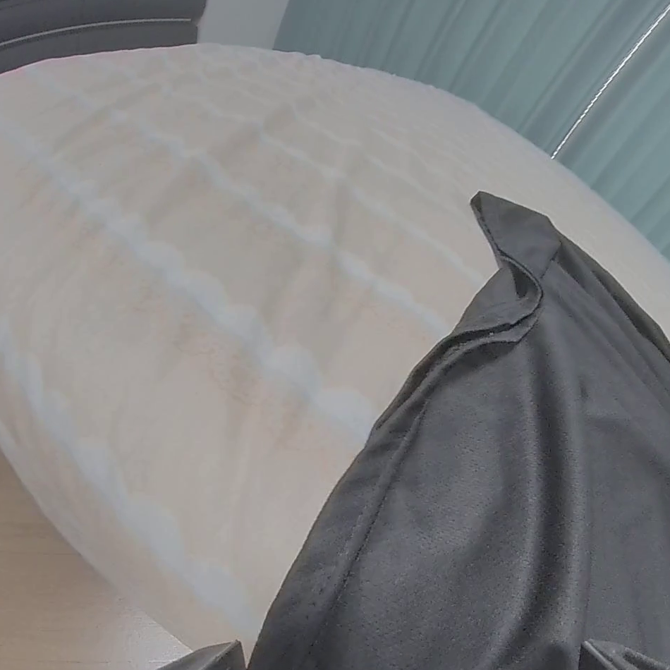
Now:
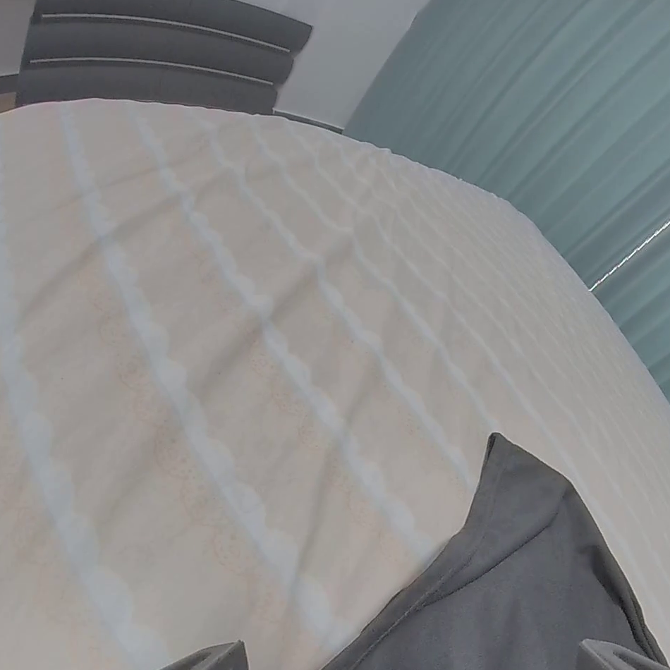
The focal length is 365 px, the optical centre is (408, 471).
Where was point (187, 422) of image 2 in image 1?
[214, 177]
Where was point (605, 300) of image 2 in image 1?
[568, 164]
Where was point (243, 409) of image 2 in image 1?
[258, 171]
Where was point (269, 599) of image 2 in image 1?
[313, 262]
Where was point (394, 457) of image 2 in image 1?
[397, 201]
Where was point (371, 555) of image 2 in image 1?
[397, 248]
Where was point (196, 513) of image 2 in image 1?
[234, 217]
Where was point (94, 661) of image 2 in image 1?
[146, 305]
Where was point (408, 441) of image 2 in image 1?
[406, 196]
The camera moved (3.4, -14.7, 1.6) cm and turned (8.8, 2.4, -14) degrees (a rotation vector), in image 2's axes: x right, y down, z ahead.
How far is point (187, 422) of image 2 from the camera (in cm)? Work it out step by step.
Same point in image 1: (214, 177)
Lens distortion: too large to triangulate
Depth by eye ≈ 17.2 cm
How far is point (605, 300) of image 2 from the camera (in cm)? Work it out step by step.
Same point in image 1: (568, 164)
Lens distortion: too large to triangulate
Depth by eye ≈ 134.5 cm
